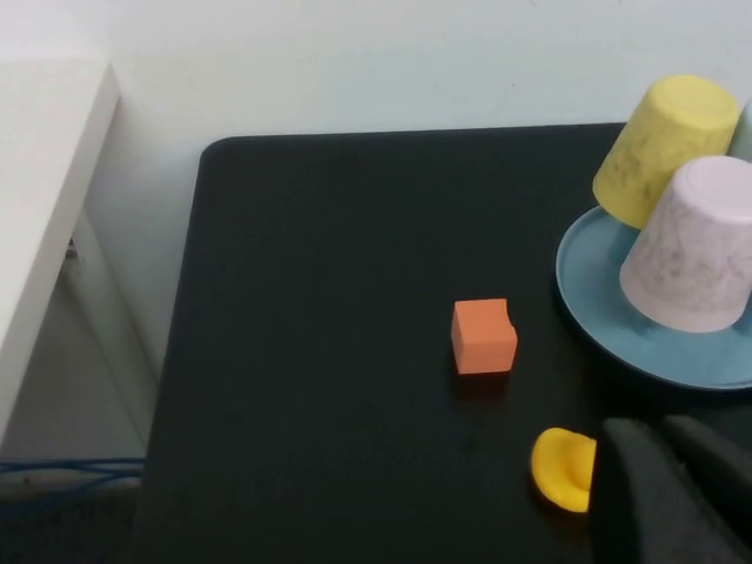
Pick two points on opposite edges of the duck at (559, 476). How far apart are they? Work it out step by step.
Real size ≈ 5.3 cm
Endpoints: (556, 506), (566, 429)
Size in the image = sqrt((566 - 556)^2 + (506 - 429)^2) = 78 px
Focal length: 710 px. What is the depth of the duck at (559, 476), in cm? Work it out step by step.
Distance from the camera = focal length * real size / size in the image = 710 * 5.3 / 78 = 48.2 cm
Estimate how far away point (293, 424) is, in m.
0.515
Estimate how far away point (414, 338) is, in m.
0.575
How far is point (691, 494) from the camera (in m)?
0.089
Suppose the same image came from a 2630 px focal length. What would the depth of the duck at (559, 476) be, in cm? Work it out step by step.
Distance from the camera = focal length * real size / size in the image = 2630 * 5.3 / 78 = 178.7 cm
